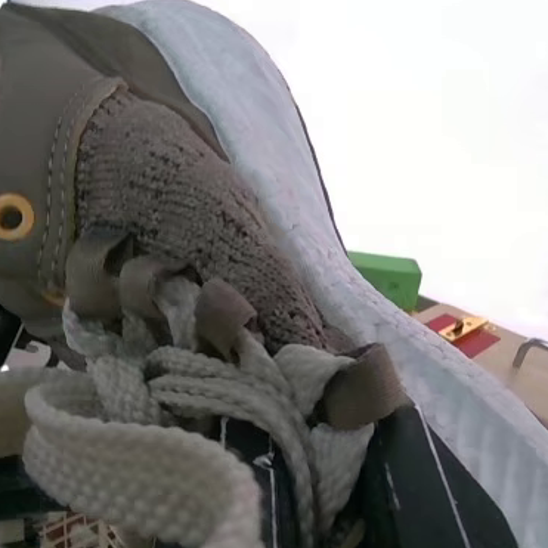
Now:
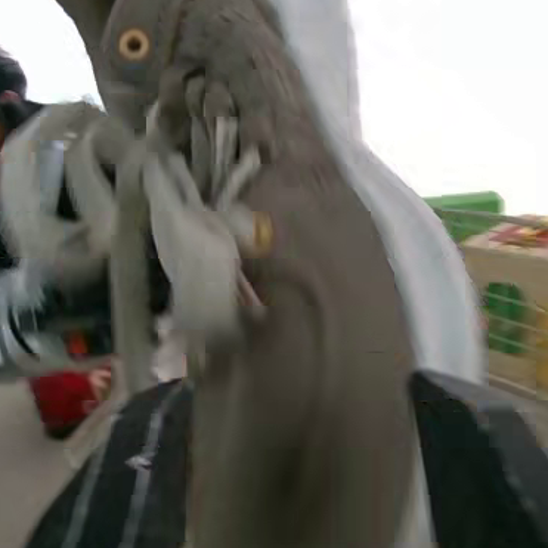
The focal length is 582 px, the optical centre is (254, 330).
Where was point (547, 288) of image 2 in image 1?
hidden
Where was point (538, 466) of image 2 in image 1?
on the gripper
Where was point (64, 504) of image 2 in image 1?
on the gripper
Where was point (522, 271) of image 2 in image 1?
hidden
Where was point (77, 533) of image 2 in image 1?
on the gripper
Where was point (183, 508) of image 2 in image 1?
on the gripper
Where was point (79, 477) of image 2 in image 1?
on the gripper
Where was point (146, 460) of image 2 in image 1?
on the gripper
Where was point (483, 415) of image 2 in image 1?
on the gripper
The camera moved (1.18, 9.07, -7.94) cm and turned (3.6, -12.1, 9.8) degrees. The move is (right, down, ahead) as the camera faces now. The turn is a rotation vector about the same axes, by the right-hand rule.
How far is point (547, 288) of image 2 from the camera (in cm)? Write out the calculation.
In image 1: hidden, so can't triangulate
Estimated depth ≈ 45.9 cm
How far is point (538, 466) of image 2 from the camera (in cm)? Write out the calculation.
In image 1: it moves with the camera, so can't triangulate
Estimated depth ≈ 6.8 cm
